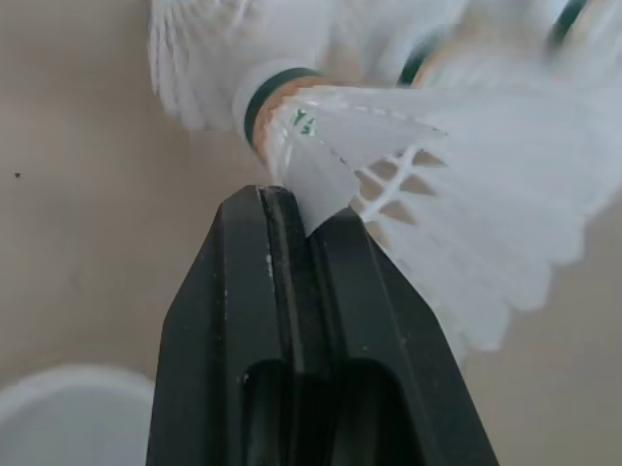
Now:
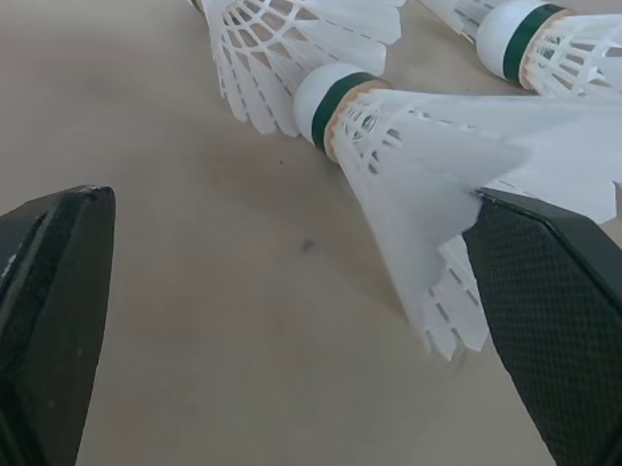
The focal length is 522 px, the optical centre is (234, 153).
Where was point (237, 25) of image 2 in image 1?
moved
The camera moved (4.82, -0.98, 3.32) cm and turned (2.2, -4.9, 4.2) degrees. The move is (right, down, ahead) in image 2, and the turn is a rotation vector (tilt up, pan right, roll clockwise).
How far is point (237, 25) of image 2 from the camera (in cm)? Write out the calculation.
Match in image 1: it moved, so can't triangulate
Depth ≈ 15.4 cm
